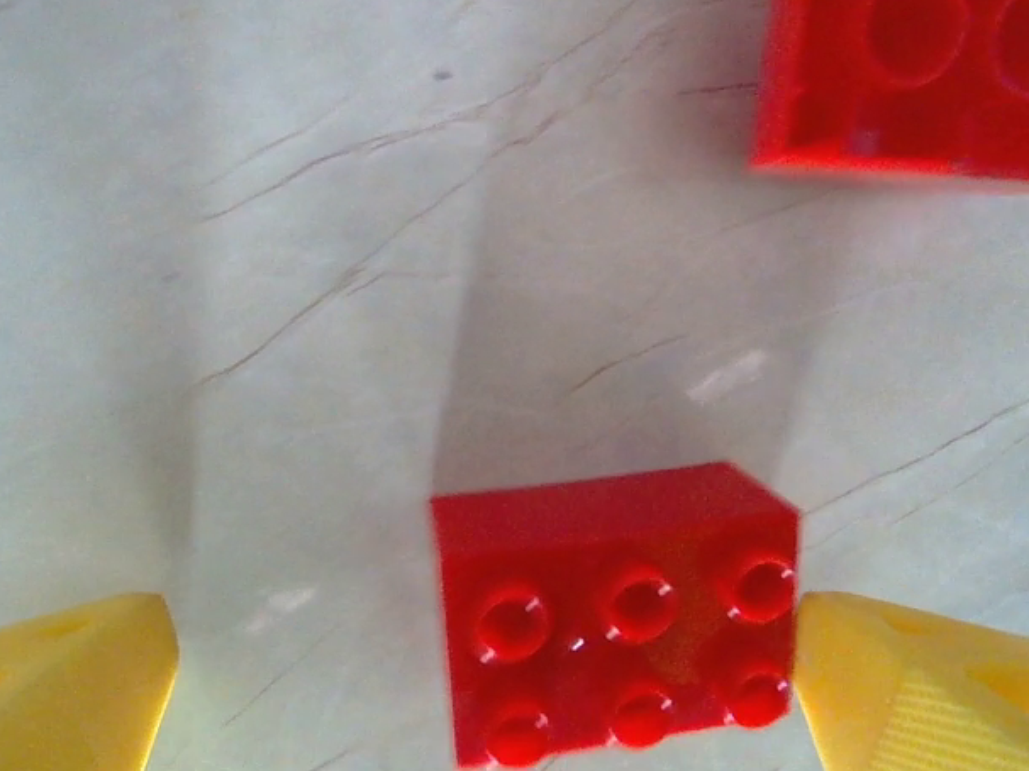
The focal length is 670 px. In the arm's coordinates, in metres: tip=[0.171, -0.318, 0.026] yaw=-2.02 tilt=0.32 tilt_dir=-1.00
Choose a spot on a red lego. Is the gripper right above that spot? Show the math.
Red lego: pixel (619, 607)
Where the gripper would land: (482, 628)
Error right in the image ≈ 0.015 m
Error up in the image ≈ 0.008 m
Image right, in the arm's axes = (cos(yaw), sin(yaw)) = (cos(-2.02), sin(-2.02)) = (-0.434, -0.901)
Image up, in the arm's axes = (-sin(yaw), cos(yaw)) = (0.901, -0.434)
Move = error right · image right + error up · image up = 0.015 · (-0.434, -0.901) + 0.008 · (0.901, -0.434) = (0.001, -0.017) m
Goal = tip + move = (0.171, -0.318) + (0.001, -0.017) = (0.172, -0.335) m
Length of the move = √(0.001² + (-0.017)²) = 0.017 m
Lined up (within 0.02 m)? 0.017 < 0.02, so yes
